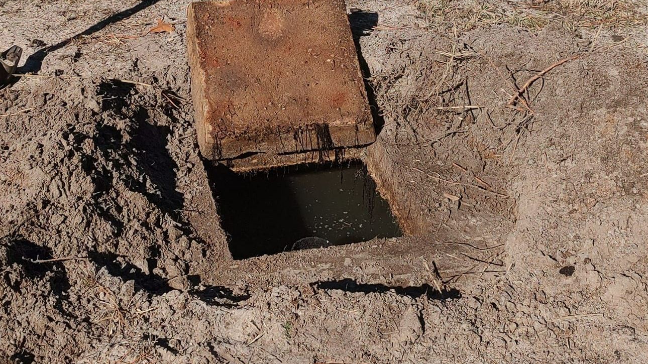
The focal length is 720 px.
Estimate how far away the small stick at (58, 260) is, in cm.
332.5
